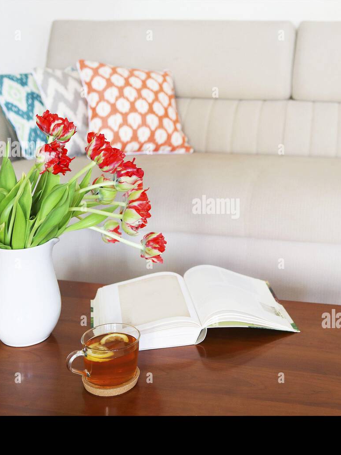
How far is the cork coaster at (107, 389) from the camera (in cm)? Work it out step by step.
Opposite edges: (82, 384), (139, 375)
True size ≈ 7.6 cm
Apparent size = sqrt((139 - 82)^2 + (384 - 375)^2) = 58 px
Focal length ≈ 530 px
Depth = focal length * true size / apparent size = 530 * 7.6 / 58 = 69.4 cm
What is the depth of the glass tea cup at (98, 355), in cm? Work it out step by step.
Opposite edges: (66, 359), (138, 359)
True size ≈ 9.6 cm
Apparent size = 138 - 66 = 72 px
Depth = focal length * true size / apparent size = 530 * 9.6 / 72 = 70.7 cm
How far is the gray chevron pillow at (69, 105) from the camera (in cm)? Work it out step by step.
Opposite edges: (50, 68), (83, 155)
True size ≈ 32.4 cm
Apparent size = sqrt((83 - 50)^2 + (155 - 68)^2) = 93 px
Depth = focal length * true size / apparent size = 530 * 32.4 / 93 = 184.6 cm
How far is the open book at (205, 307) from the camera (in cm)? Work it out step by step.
Opposite edges: (91, 321), (276, 299)
True size ≈ 32.2 cm
Apparent size = sqrt((276 - 91)^2 + (321 - 299)^2) = 186 px
Depth = focal length * true size / apparent size = 530 * 32.2 / 186 = 91.8 cm
